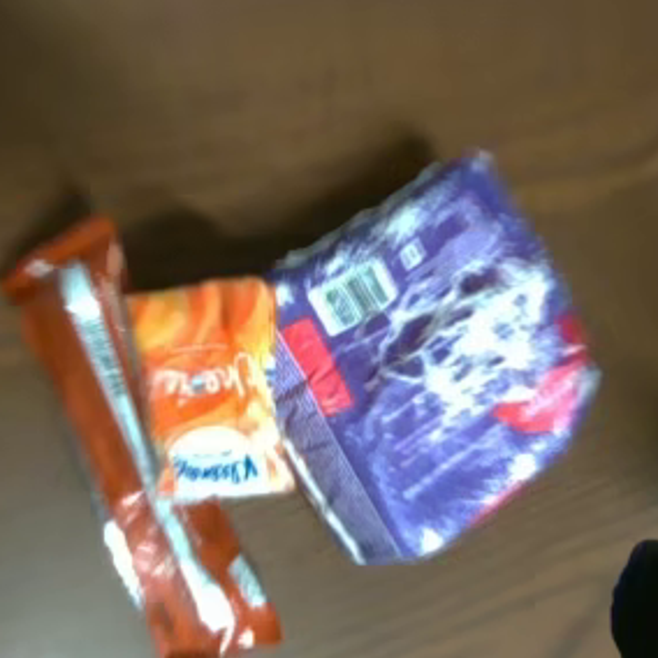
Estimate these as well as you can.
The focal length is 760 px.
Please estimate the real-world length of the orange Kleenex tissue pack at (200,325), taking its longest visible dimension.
7.2cm
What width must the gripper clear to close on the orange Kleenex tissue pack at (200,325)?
4.0cm
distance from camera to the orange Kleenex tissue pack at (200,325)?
25.5cm
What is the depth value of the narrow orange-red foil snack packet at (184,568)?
27.4cm
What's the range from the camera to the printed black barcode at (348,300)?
27.8cm
